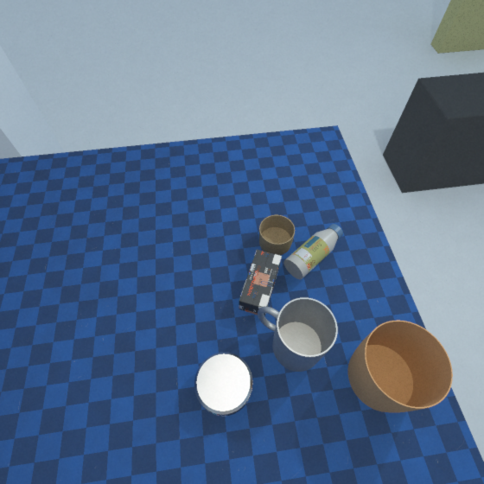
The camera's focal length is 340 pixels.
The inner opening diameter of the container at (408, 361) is 10.6 centimeters.
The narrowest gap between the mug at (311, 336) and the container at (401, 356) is 3.9 centimeters.
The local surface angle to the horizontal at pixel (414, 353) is 87°.
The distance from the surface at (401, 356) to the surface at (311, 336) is 14.3 centimeters.
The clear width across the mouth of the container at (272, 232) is 6.2 centimeters.
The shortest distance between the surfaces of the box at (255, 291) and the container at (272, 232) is 1.7 centimeters.
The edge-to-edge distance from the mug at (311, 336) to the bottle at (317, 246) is 7.3 centimeters.
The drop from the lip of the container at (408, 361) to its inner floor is 10.2 centimeters.
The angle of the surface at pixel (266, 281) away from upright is 90°.
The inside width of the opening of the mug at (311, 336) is 7.8 centimeters.
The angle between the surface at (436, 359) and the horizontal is 89°.
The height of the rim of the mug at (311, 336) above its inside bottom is 9.7 centimeters.
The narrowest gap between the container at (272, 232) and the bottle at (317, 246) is 1.6 centimeters.
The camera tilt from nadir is 32°.
